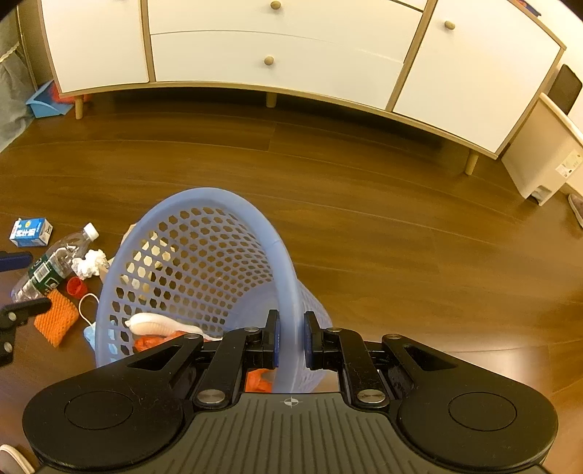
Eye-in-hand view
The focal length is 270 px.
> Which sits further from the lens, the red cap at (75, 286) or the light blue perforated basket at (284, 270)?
The red cap
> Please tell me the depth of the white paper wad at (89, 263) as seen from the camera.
Roughly 38.8 centimetres
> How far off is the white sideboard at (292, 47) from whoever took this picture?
Roughly 47.8 centimetres
